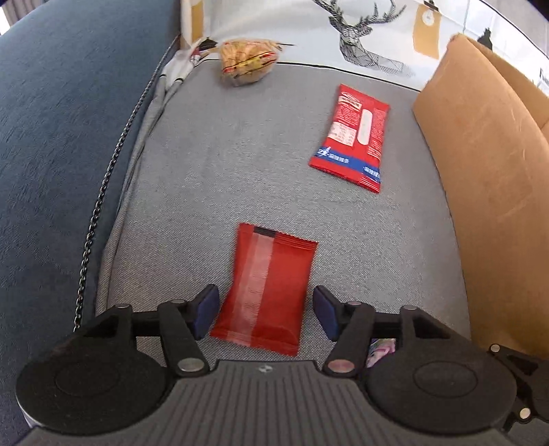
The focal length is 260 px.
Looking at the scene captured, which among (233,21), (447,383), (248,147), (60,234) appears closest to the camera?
(447,383)

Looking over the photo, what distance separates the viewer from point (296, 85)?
0.26 m

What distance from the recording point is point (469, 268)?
0.573 feet

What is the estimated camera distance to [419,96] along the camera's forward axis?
243 millimetres

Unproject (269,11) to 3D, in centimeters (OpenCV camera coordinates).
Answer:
(0.3, -33.9, 28.9)

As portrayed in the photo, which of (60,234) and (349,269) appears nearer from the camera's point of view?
(60,234)

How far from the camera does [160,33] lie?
0.675 feet

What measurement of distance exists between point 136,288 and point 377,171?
0.712 ft

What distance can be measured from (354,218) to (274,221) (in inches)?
2.55

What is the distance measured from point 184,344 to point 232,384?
2.2cm

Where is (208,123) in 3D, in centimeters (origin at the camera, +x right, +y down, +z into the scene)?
(-5.7, -10.3, 22.9)

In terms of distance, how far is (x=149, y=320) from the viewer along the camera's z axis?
3.39 inches

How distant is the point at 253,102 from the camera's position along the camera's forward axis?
244 mm

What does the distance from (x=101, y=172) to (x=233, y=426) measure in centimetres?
18.0

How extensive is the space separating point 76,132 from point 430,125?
33.0 centimetres

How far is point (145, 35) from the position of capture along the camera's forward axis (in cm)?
17.9

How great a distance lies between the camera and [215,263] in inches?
6.81

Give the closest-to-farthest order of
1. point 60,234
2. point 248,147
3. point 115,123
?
point 60,234
point 115,123
point 248,147

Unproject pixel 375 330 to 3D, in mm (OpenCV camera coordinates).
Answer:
(42, 39, 87)

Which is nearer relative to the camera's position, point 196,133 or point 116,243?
point 116,243

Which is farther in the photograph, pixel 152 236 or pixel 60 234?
pixel 152 236

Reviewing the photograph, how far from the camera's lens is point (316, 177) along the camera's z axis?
0.21m

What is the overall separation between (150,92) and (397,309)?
30.3 cm
